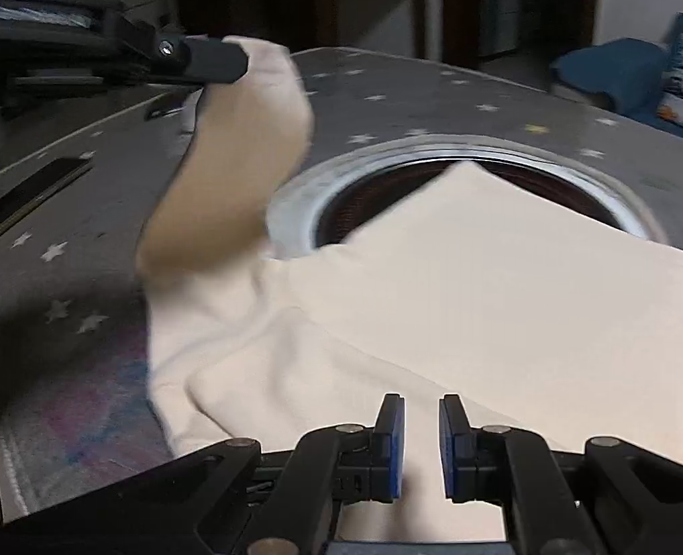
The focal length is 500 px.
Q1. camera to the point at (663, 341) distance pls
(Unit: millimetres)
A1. 240

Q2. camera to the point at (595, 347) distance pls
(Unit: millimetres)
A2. 246

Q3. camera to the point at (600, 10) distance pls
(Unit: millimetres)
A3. 1742

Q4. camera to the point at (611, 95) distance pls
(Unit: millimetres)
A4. 1176

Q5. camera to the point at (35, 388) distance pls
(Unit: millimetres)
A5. 266

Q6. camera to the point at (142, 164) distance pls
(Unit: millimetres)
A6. 510

